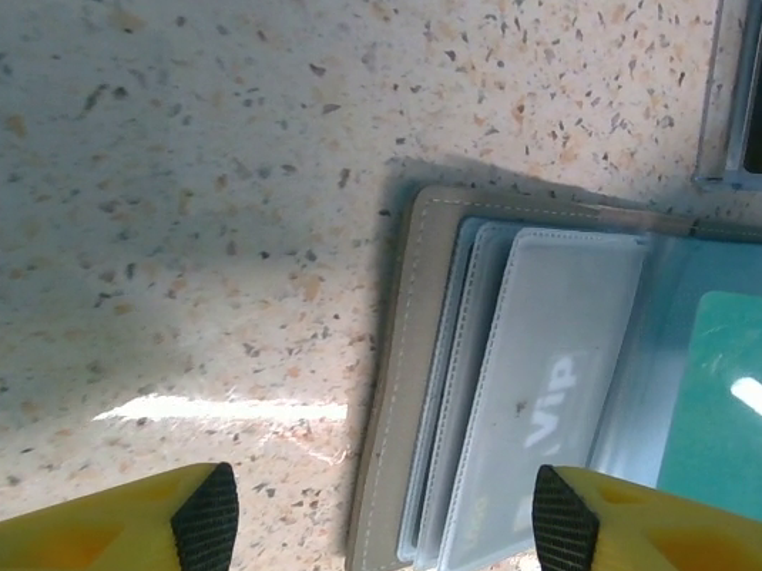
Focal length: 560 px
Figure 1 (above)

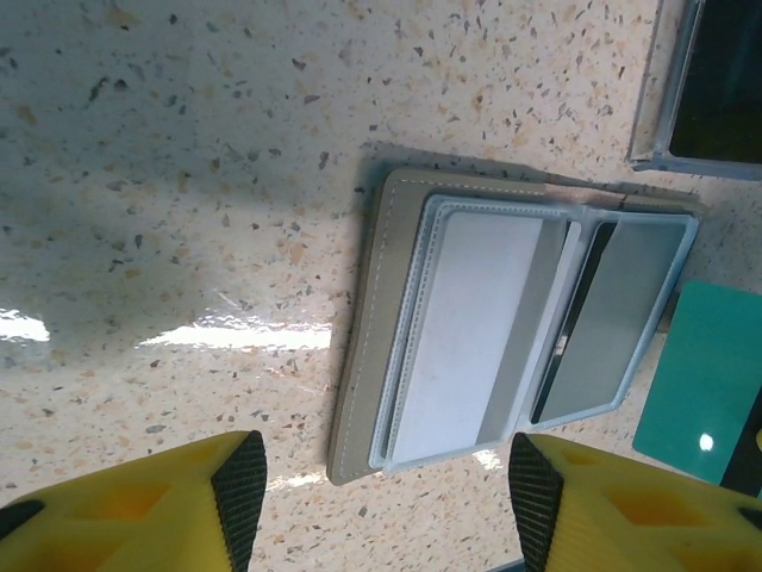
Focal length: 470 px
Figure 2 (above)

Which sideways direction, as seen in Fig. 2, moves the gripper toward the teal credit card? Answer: right
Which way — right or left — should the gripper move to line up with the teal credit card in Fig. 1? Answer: right
